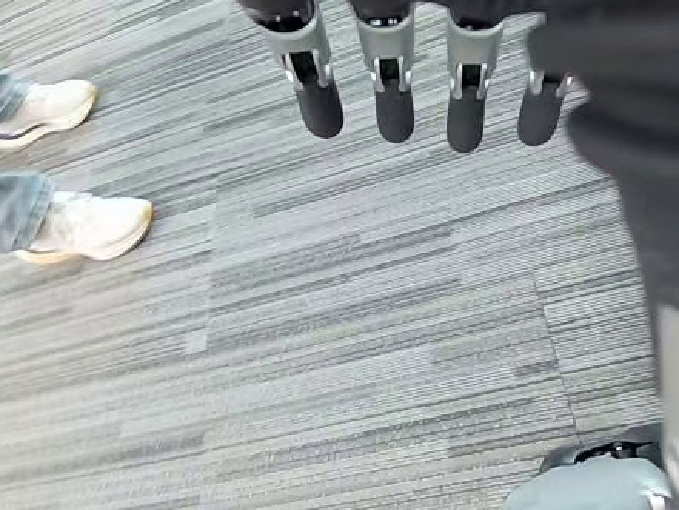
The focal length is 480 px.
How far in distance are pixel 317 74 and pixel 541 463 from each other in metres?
0.426

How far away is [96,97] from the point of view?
949 mm

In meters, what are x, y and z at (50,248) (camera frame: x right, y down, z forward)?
(-0.417, -0.010, 0.778)

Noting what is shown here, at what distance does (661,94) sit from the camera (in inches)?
1.95

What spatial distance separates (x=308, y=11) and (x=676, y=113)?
0.258ft

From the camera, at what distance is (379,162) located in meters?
0.640

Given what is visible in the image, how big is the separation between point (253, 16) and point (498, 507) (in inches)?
18.06

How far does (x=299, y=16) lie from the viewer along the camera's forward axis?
0.339 feet

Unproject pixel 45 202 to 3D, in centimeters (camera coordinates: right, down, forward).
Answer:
(-41.4, -7.6, 75.9)

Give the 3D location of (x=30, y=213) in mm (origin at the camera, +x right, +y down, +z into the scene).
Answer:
(-429, -60, 750)

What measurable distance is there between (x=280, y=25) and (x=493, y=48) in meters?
0.070

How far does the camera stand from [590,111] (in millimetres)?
60

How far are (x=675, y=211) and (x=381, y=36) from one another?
0.363 feet

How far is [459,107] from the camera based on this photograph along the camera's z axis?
16.7 cm

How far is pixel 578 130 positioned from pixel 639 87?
11 mm

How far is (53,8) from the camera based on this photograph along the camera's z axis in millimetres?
1115

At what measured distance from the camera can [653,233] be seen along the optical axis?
59 millimetres

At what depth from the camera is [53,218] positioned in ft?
2.498
